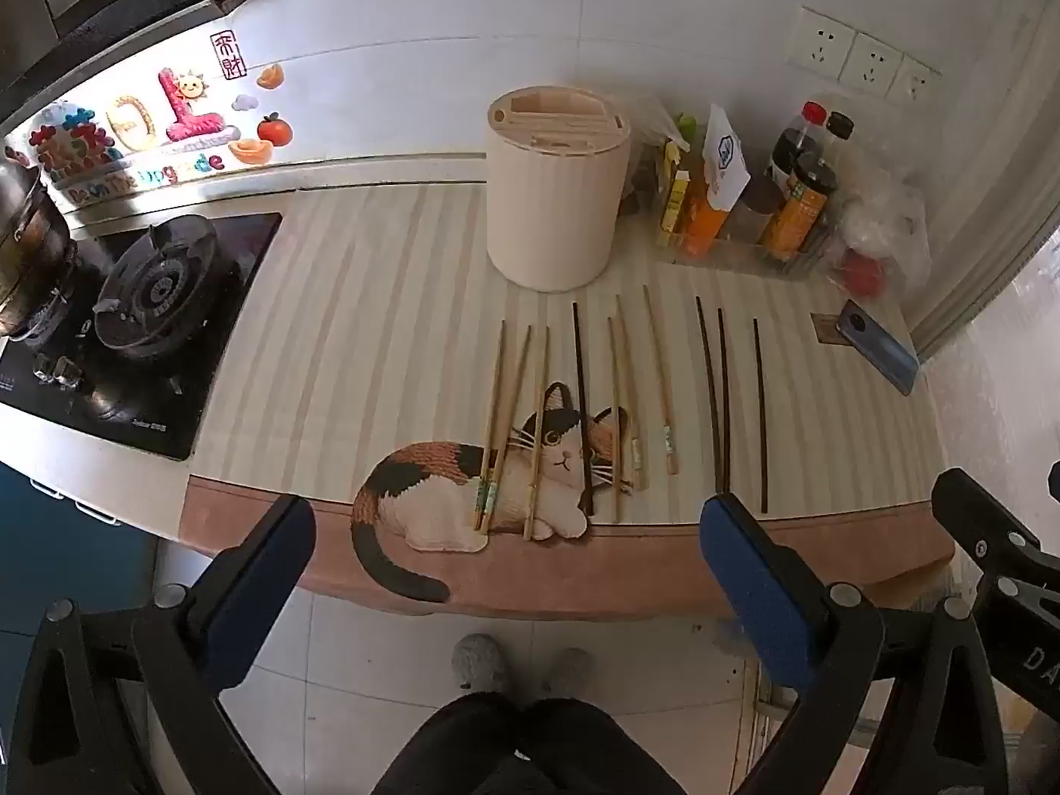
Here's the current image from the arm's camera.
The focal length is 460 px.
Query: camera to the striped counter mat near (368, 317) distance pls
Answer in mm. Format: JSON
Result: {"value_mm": 601}
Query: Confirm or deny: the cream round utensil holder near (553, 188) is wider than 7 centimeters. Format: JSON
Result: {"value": true}
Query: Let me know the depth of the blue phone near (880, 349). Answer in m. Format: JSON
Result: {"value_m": 0.551}
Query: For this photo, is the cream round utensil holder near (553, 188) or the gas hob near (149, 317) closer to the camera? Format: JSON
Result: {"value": "cream round utensil holder"}
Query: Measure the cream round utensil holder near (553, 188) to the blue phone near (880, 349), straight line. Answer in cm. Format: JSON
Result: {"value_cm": 57.5}
